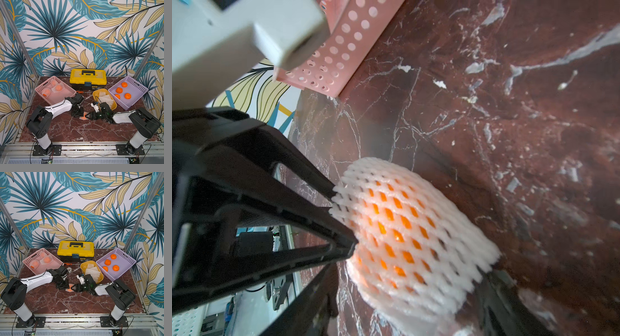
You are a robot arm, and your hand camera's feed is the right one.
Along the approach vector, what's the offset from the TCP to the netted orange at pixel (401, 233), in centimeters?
0.9

